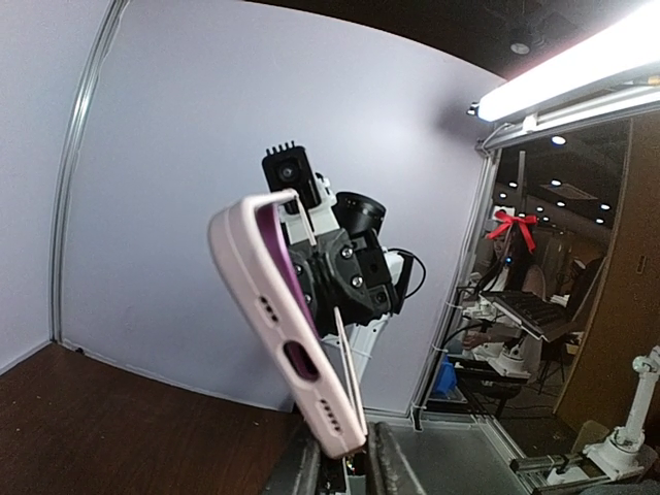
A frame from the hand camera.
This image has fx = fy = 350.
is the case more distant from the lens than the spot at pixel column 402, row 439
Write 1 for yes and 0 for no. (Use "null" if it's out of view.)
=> 0
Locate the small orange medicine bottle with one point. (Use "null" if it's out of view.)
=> null
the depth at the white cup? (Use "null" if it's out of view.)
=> null
